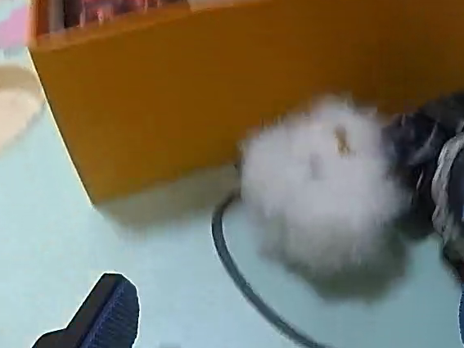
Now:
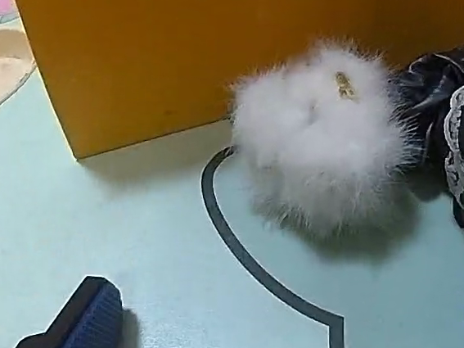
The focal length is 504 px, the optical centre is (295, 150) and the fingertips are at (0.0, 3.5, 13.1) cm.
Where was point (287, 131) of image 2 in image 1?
[291, 185]
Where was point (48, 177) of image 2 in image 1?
[65, 220]
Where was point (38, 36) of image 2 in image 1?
[57, 96]
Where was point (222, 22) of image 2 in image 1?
[229, 83]
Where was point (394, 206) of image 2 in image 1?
[387, 254]
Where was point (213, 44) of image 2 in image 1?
[220, 99]
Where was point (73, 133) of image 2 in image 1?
[88, 177]
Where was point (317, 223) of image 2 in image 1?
[319, 270]
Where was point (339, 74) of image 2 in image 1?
[337, 130]
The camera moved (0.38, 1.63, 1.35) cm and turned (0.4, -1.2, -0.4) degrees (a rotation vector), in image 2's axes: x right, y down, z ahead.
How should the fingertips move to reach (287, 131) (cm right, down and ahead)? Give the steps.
Match in image 1: (291, 185)
Lens distortion: small
Without the rotation = (291, 185) rotated by (-0.4, 1.2, 0.4) degrees = (301, 189)
Disparity in y = 189 - 131 = 58 px
Pixels from centre = 189 - 150 = 39 px
Depth = (focal length × move down - pixels from centre × move ahead) / disparity = (504 × 1.63 - 39 × 1.35) / 58 = (821.52 - 52.65) / 58 = 768.87 / 58 = 13.3 cm
Right of the camera = (x - centre x) × depth / focal length = (287 - 295) × 13.3 / 504 = -0.2 cm
Down from the camera = (y - centre y) × depth / focal length = (131 - 150) × 13.3 / 504 = -0.5 cm
From the fingertips = (right, down, depth) - fingertips = (-0.2, -0.5, 13.3) - (0.0, 3.5, 13.1) = (-0.2, -4.0, 0.2) cm
Between the fingers? no
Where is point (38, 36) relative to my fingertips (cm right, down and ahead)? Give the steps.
Match in image 1: (57, 96)
Lens distortion: too large to triangulate
Estimated depth ≈ 12.1 cm
Right of the camera ≈ -6.9 cm
Down from the camera ≈ -3.1 cm
From the fingertips = (right, down, depth) - fingertips = (-6.9, -3.1, 12.1) - (0.0, 3.5, 13.1) = (-6.9, -6.6, -1.0) cm
Between the fingers? no
